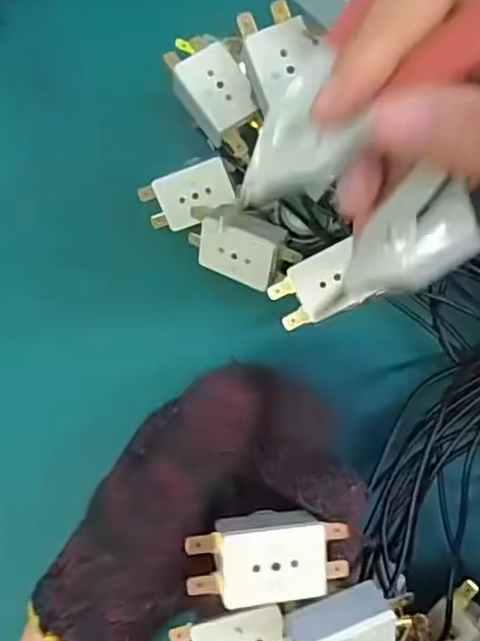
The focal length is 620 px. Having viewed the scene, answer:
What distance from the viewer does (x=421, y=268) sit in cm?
16.1

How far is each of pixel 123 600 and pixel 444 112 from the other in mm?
212

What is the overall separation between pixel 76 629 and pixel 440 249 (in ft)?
0.68

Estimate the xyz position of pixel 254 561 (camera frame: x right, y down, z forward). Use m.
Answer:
(0.005, 0.086, 0.218)

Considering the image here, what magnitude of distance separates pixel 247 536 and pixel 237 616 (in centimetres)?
4.7

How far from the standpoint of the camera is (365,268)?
172mm

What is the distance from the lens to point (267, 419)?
24.0cm

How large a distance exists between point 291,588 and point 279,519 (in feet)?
0.08

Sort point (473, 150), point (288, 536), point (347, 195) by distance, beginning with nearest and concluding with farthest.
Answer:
1. point (473, 150)
2. point (347, 195)
3. point (288, 536)

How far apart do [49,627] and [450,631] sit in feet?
0.57

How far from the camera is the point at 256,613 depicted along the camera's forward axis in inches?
9.62

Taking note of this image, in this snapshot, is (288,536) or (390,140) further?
(288,536)

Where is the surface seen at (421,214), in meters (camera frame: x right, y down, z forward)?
(0.048, -0.028, 0.163)

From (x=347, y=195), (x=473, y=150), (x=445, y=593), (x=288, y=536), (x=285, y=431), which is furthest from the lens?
(x=445, y=593)

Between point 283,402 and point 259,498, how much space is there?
0.05 meters

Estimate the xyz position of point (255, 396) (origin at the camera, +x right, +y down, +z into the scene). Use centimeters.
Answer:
(0.6, 2.9, 23.6)

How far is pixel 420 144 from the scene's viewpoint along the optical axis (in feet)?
0.48

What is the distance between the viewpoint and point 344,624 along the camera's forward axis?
217mm

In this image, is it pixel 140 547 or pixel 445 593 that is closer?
pixel 140 547

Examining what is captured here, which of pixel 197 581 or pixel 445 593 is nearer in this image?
pixel 197 581

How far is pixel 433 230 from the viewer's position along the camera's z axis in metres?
0.16

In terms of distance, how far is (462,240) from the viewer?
0.514ft

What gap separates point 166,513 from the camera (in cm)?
23.3
